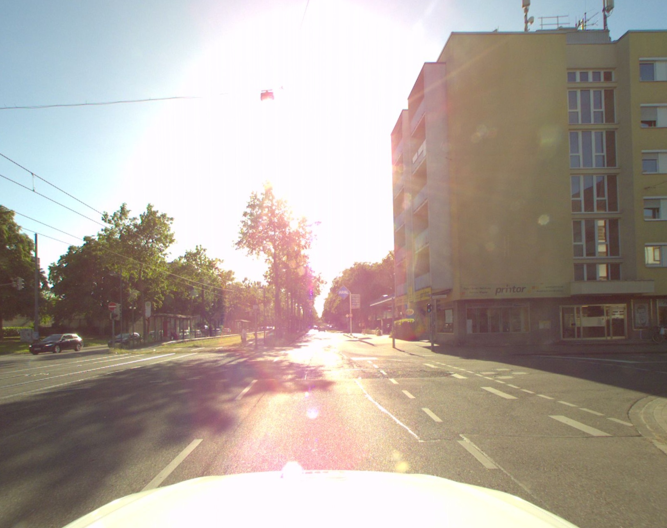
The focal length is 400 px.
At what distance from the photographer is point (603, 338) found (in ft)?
84.9

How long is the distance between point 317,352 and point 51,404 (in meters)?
16.0

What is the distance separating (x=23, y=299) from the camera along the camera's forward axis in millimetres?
47416

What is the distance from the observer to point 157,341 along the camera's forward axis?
1355 inches

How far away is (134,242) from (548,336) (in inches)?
1229

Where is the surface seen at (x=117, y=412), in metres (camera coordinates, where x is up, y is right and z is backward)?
(-2.52, -3.76, -6.40)

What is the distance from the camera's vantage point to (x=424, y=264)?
3137cm

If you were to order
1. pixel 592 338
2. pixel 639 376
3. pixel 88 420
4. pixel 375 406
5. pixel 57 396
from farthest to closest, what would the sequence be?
pixel 592 338 > pixel 639 376 > pixel 57 396 > pixel 375 406 > pixel 88 420

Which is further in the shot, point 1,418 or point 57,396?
point 57,396

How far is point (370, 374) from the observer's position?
11.5 m

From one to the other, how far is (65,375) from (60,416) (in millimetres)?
7087

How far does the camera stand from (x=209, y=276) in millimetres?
50526

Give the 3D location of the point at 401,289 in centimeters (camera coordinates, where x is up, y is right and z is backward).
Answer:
(-229, 575, -3465)

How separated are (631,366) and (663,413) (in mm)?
7660

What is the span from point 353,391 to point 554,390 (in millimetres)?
4363

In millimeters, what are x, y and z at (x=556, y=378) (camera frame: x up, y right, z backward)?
(-2955, 5758, -10416)

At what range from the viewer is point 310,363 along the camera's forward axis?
14.8 meters

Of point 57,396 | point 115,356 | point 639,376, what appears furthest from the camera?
point 115,356

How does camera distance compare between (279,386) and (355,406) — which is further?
(279,386)

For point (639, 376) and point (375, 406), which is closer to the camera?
point (375, 406)

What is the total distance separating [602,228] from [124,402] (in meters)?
33.7

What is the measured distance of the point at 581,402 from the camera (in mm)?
7309

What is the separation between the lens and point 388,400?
7.41 m
